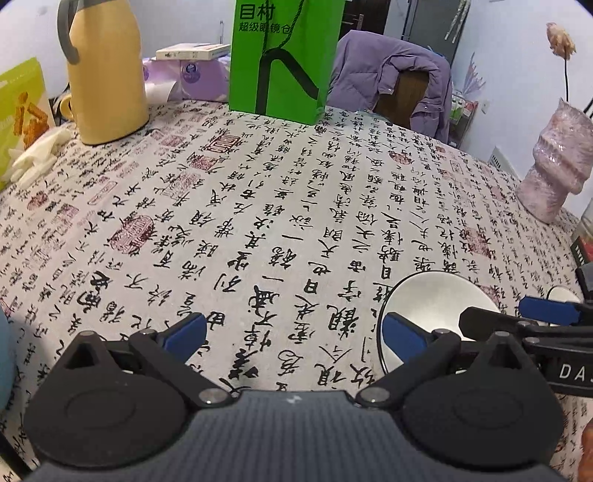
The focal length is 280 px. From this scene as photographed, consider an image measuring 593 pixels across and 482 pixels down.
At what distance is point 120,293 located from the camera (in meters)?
0.209

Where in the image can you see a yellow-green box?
(20, 107)

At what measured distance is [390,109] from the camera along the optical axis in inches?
38.28

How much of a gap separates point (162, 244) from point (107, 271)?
0.064 meters

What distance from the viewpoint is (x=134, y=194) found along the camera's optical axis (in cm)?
29.7

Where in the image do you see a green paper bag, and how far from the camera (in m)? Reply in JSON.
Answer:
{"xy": [282, 55], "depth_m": 0.390}

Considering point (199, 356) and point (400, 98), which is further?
point (400, 98)

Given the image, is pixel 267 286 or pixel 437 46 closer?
pixel 267 286

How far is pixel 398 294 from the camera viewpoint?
177 mm

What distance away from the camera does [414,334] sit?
10.5cm

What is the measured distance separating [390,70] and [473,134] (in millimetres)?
1029

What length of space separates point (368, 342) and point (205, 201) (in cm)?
22.6

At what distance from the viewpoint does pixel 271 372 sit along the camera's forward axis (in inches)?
7.40

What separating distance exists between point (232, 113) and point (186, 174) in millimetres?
219

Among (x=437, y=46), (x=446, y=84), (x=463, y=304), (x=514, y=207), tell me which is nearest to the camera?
(x=463, y=304)

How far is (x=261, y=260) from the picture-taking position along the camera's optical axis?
0.832 ft

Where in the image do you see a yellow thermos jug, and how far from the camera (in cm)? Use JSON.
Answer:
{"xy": [106, 73], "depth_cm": 29.4}

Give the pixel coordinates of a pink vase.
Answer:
(556, 162)

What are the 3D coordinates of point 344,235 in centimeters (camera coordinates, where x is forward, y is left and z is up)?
(29.1, -5.3, 1.3)

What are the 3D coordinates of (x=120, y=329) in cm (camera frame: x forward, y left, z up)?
(18.8, 14.3, -6.8)

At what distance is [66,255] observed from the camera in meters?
0.222
